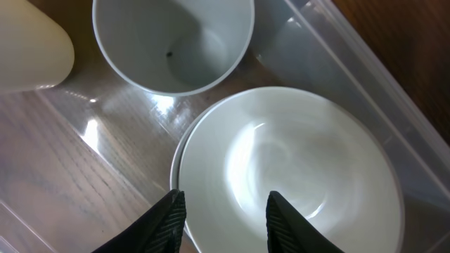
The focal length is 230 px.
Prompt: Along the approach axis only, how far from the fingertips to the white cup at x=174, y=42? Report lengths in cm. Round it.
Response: 13 centimetres

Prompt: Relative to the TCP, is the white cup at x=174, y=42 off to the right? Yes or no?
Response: no

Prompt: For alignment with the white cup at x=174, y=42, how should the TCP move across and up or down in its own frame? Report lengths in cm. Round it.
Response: 4 centimetres to the left, 6 centimetres up

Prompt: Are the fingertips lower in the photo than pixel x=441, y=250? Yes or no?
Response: no

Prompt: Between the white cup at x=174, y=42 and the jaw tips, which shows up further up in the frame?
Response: the white cup at x=174, y=42

